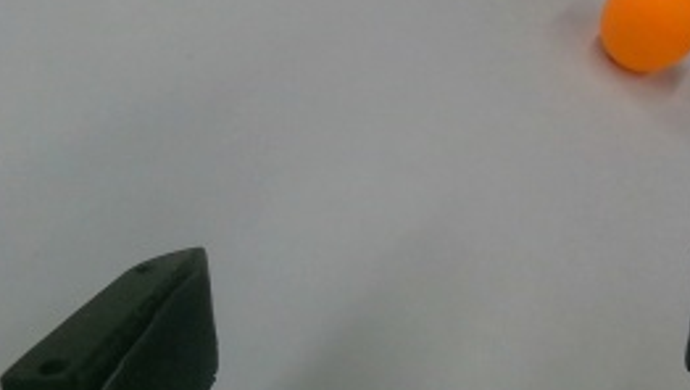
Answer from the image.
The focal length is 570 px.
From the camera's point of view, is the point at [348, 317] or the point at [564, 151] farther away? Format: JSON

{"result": "point at [564, 151]"}

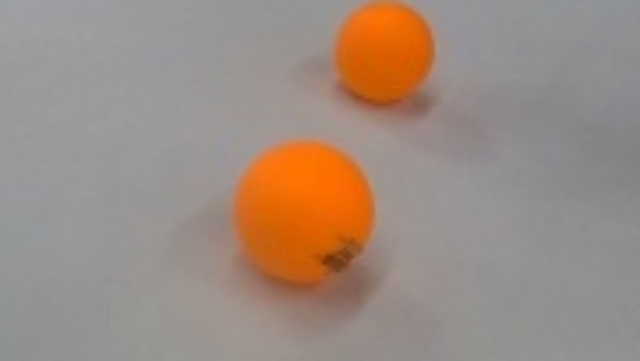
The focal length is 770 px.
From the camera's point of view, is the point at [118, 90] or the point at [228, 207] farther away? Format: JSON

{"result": "point at [118, 90]"}

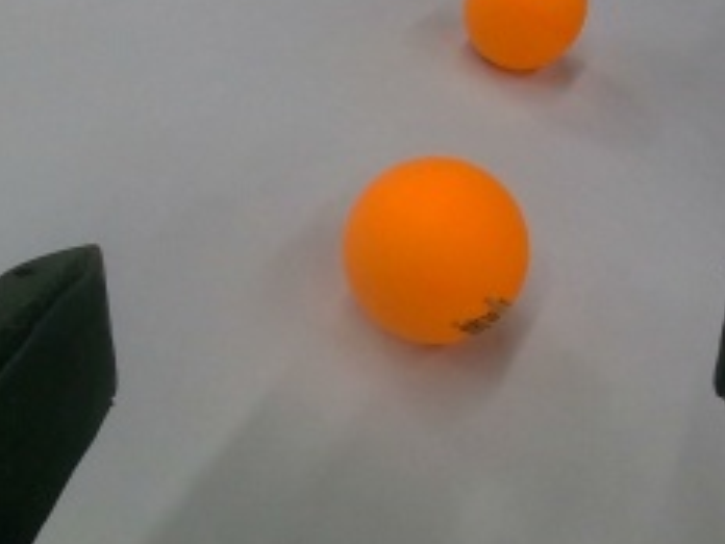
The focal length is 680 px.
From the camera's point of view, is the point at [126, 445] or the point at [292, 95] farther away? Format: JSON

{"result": "point at [292, 95]"}

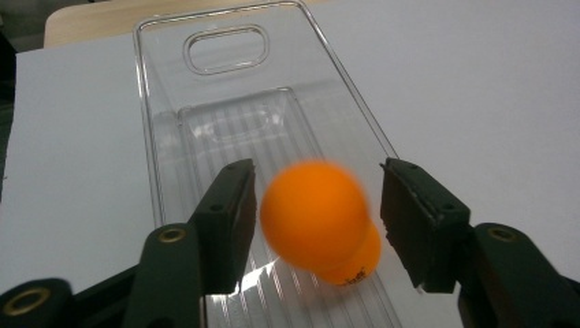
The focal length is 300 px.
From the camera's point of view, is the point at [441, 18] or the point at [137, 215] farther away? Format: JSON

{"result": "point at [441, 18]"}

